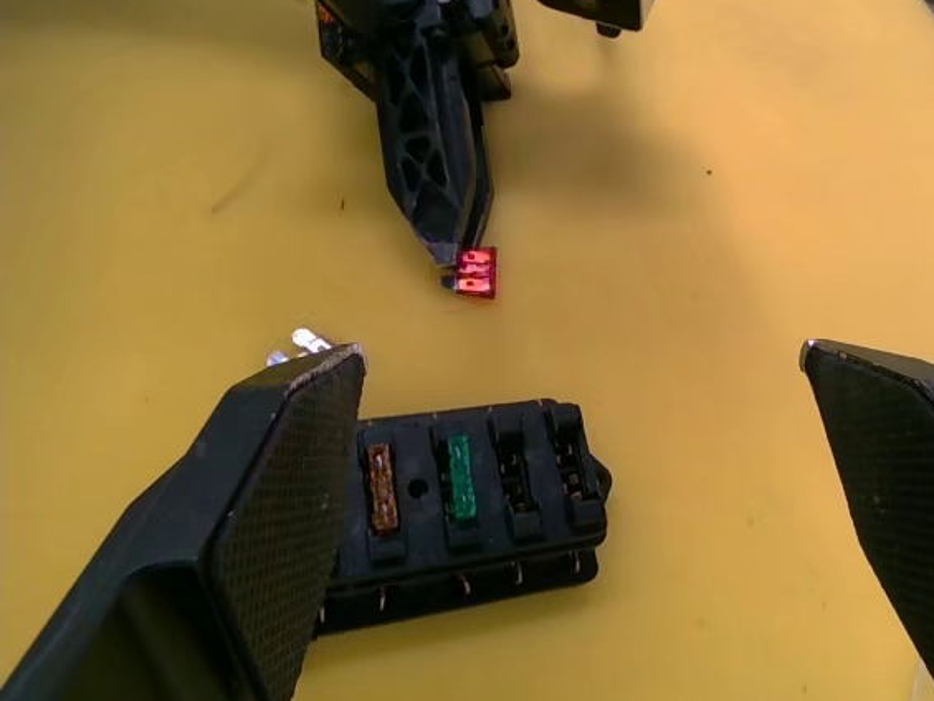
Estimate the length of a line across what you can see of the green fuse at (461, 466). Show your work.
Physical size ≈ 2.0 cm
Edges: (459, 435), (465, 519)
Size in the image = √((465 − 459)² + (519 − 435)²) = 84 px
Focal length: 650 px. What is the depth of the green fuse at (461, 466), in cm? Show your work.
Distance = focal length × physical size ÷ size in the image = 650 × 2.0 ÷ 84 = 15.5 cm
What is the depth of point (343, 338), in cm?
19.5
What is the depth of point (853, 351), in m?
0.095
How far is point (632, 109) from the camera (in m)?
0.275
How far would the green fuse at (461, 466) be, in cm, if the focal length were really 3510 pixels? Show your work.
Distance = focal length × physical size ÷ size in the image = 3510 × 2.0 ÷ 84 = 83.6 cm
